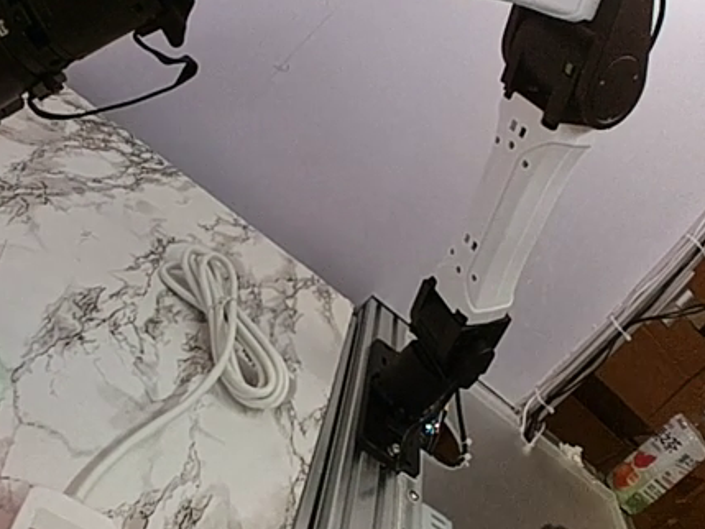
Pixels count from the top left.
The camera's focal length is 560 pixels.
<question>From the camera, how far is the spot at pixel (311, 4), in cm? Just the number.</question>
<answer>63.9</answer>
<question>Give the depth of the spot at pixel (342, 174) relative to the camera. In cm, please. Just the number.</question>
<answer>70.3</answer>
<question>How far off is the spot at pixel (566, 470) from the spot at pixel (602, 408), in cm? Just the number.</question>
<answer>149.2</answer>
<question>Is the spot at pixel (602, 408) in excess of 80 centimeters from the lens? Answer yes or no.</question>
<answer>yes</answer>
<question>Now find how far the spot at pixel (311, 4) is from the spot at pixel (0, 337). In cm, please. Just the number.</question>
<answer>53.2</answer>
